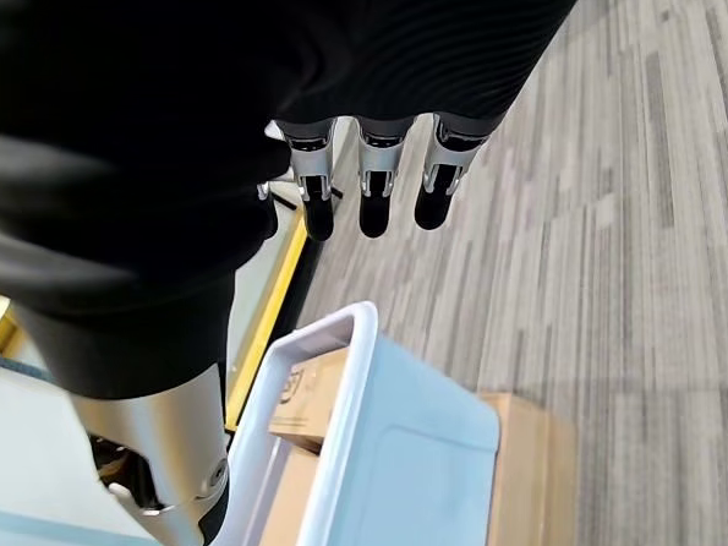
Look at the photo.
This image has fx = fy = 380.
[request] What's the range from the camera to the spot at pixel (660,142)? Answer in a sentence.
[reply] The z-distance from the camera to the spot at pixel (660,142) is 0.739 metres.
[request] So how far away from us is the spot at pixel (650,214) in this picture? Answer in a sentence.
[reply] As far as I can tell, the spot at pixel (650,214) is 0.685 metres from the camera.
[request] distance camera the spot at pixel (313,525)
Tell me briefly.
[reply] The depth of the spot at pixel (313,525) is 0.318 metres.
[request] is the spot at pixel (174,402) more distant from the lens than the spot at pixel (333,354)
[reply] No
